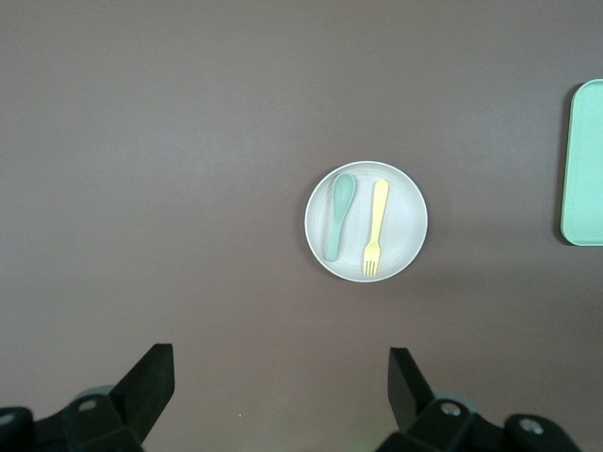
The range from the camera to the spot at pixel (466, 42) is 579 mm.
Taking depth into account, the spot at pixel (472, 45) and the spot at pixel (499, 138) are 155 mm apart.
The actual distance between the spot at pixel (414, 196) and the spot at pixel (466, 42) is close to 258 mm.
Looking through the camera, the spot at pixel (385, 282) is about 635 mm away.
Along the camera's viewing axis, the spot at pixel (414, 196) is 604 mm out.
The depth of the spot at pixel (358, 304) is 640 mm.
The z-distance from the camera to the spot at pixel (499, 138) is 597 mm.
